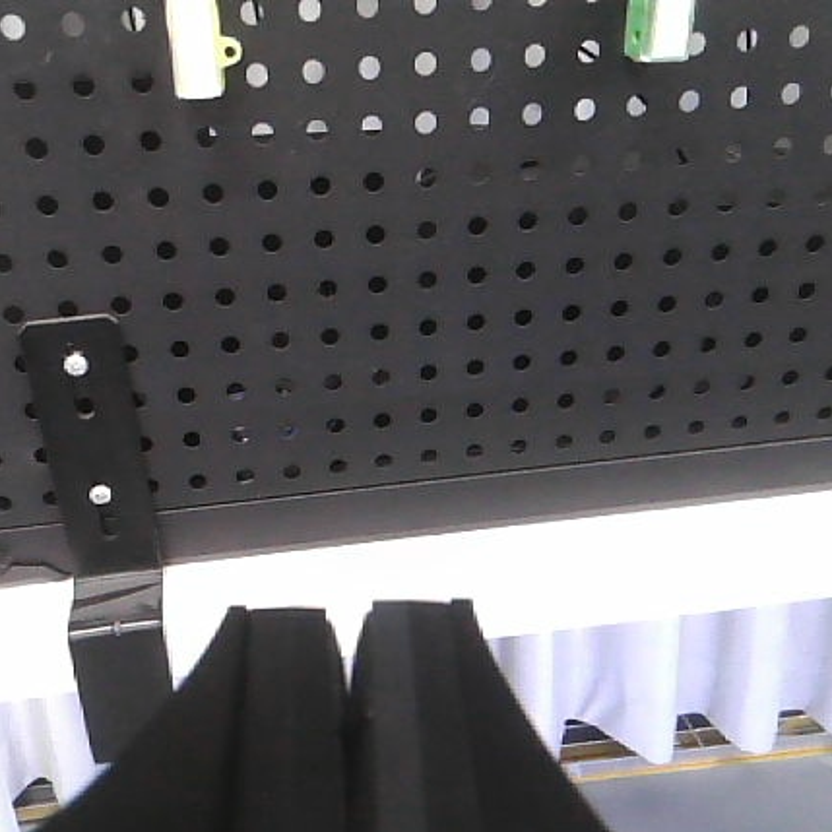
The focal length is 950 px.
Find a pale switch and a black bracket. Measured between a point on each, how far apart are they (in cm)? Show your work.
Pale switch: pixel (198, 47), depth ≈ 25.2 cm
Black bracket: pixel (94, 476), depth ≈ 31.2 cm
Gap in the image plane ≈ 12.4 cm
Depth gap = 31.2 - 25.2 = 6.0 cm
Straight-line distance = √(gap in the image plane² + depth gap²) = √(12.4² + 6.0²) = 13.8 cm
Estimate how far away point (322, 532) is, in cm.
33.7
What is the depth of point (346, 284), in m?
0.298
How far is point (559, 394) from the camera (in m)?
0.325
